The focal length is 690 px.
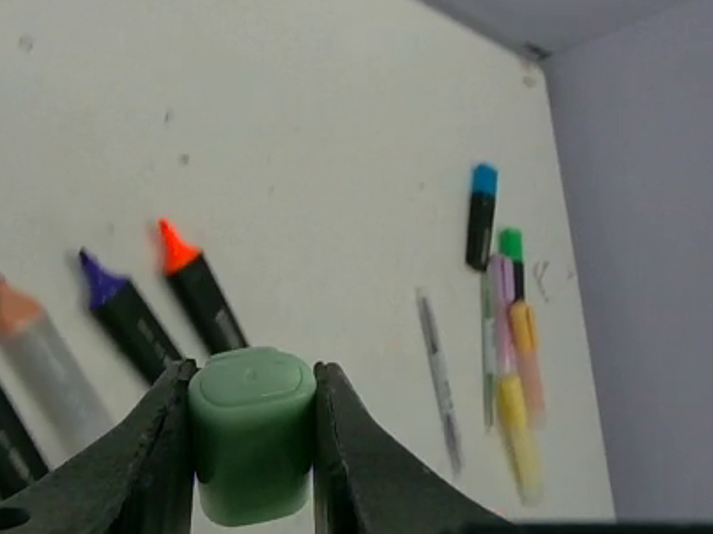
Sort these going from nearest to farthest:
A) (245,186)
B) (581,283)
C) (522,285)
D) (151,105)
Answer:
1. (151,105)
2. (245,186)
3. (522,285)
4. (581,283)

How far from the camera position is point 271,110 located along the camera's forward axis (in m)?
0.475

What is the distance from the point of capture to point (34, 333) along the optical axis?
0.309 metres

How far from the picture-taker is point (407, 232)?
56.9 cm

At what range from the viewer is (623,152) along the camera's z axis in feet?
2.701

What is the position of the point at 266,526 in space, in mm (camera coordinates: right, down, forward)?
(-54, 153, 407)

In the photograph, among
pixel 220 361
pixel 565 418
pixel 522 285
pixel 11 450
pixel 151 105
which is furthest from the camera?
pixel 565 418

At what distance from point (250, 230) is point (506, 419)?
0.306 meters

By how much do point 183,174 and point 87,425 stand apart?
158 millimetres

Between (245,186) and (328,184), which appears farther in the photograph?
(328,184)

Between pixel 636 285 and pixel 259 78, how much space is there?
52.9 cm

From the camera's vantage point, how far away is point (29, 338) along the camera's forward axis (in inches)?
12.09

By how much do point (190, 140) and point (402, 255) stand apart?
0.685 ft

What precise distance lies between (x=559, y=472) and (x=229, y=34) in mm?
508

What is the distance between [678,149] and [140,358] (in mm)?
661

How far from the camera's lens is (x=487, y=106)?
2.343ft

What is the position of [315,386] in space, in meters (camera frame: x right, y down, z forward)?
(-0.008, 0.022, 0.127)

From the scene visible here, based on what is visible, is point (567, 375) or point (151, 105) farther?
point (567, 375)

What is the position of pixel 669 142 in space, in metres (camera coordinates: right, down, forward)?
(0.348, -0.140, 0.790)

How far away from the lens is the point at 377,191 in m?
0.549

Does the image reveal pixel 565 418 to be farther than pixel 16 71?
Yes

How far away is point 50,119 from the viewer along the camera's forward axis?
0.347m

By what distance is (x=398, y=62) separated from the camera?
607mm
